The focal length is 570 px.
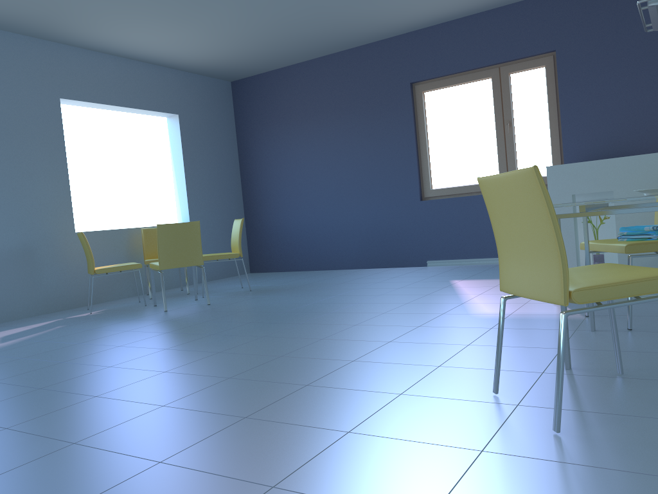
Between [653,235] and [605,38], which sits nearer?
[653,235]

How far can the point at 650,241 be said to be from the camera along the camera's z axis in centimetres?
252

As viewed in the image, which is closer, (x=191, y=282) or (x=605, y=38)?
(x=605, y=38)

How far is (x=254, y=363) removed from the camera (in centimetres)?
257

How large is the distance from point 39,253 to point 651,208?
4.89 m

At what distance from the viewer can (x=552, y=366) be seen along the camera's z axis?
6.83 ft

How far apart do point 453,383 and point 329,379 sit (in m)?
0.48

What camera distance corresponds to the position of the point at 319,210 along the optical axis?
6.84m

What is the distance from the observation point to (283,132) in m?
7.03

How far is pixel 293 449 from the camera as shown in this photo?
1.55 metres

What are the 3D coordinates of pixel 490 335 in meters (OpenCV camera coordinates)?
(0.76, 0.41, 2.67)

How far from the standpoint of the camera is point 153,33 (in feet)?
17.5

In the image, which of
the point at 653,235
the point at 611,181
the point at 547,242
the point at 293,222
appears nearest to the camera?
the point at 547,242

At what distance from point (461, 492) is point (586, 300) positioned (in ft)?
1.99

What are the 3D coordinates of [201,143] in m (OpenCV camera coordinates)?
(-1.54, -1.25, 6.88)

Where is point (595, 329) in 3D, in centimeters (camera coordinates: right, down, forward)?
(120, 37, 258)

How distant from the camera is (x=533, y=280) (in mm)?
1587

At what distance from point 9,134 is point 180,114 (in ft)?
6.75

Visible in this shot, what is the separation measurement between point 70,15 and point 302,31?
2.13m

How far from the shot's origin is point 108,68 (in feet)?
19.1

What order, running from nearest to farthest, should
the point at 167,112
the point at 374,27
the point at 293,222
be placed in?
1. the point at 374,27
2. the point at 167,112
3. the point at 293,222

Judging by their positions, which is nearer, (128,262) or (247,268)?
(128,262)

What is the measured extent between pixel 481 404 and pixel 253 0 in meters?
4.12
